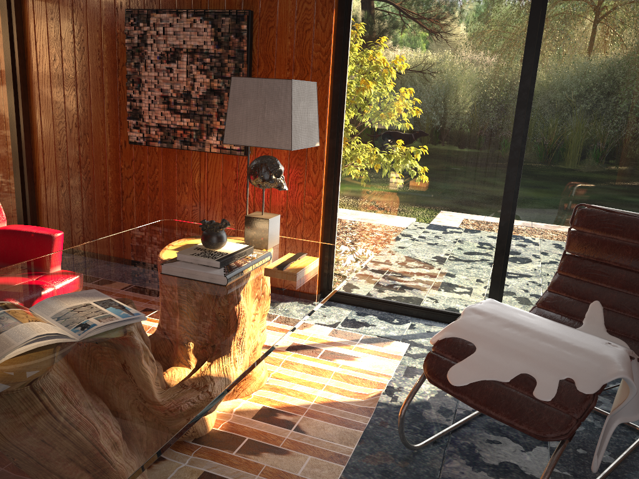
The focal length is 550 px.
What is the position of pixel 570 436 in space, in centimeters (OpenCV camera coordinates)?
(75, 59, 165)

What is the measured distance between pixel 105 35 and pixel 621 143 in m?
3.28

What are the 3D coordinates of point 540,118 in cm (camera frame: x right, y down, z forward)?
(121, -66, 303)

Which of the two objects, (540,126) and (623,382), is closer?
(623,382)

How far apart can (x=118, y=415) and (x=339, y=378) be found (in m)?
1.59

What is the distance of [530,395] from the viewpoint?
179cm

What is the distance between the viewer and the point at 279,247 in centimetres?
250

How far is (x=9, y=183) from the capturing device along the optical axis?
426 centimetres

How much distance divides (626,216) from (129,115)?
305cm

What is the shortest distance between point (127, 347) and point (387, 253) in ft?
7.24

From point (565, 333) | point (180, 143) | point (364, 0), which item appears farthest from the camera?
point (180, 143)

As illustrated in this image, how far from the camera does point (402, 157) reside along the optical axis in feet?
10.8

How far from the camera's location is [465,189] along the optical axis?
3209 mm

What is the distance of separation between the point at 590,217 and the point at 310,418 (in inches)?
62.6

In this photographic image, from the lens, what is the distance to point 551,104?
9.83 ft

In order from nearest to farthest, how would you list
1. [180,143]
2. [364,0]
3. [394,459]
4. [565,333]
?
[565,333] → [394,459] → [364,0] → [180,143]

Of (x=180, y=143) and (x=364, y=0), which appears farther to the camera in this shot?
(x=180, y=143)

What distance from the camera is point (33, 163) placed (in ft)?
13.9

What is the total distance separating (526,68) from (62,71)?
3.11 meters

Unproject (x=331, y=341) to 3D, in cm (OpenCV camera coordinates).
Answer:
(7, 56, 306)

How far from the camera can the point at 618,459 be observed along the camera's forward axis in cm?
213

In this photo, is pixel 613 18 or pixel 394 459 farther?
pixel 613 18

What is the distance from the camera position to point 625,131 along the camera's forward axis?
290cm
